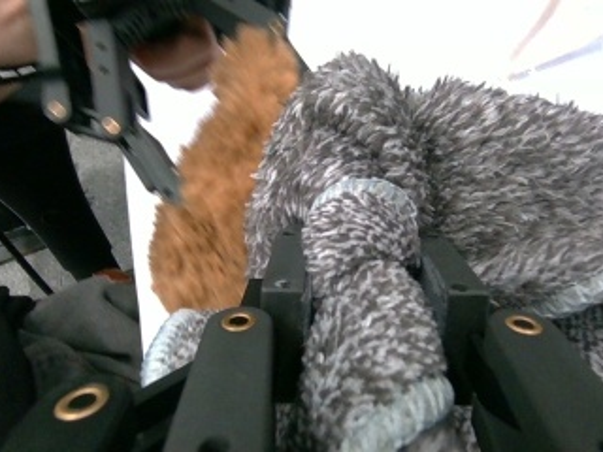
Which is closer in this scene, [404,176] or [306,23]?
[404,176]

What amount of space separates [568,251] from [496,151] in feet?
0.105

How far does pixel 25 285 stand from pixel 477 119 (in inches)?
53.68

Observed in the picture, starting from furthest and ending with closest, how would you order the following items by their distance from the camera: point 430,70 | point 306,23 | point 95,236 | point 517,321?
point 95,236, point 306,23, point 430,70, point 517,321

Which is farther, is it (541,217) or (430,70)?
(430,70)

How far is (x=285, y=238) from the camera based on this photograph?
0.092m

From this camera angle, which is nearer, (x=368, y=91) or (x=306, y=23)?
(x=368, y=91)

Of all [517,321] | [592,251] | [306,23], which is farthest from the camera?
[306,23]

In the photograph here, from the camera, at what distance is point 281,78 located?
0.538ft

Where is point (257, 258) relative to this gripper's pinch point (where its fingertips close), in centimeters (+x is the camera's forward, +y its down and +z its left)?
(0.0, 0.2, 2.5)

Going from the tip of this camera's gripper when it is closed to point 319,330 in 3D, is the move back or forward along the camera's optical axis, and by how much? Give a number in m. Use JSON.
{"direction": "back", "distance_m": 0.038}

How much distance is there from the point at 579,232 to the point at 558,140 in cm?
2.7

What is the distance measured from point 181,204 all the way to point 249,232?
49mm

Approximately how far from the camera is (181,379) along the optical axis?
67 millimetres

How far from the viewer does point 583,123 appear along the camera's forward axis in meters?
0.109

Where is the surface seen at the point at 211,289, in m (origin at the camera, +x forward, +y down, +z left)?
(0.150, 0.023, 0.032)

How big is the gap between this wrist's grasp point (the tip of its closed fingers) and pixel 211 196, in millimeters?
66

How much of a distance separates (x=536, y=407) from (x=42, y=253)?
1436 mm

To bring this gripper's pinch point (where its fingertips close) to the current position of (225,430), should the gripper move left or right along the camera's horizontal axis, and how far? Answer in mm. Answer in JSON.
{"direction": "left", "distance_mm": 22}

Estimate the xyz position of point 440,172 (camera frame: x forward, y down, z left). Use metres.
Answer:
(0.115, -0.015, -0.040)

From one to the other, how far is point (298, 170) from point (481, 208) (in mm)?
51

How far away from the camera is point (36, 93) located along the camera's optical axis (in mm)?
368

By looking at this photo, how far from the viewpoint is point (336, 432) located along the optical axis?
0.060 meters

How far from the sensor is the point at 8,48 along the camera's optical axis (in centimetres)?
28.6

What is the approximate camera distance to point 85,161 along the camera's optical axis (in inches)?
56.84

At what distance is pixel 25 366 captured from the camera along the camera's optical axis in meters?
0.275

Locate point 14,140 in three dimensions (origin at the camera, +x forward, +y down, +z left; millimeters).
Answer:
(376, -77, 259)
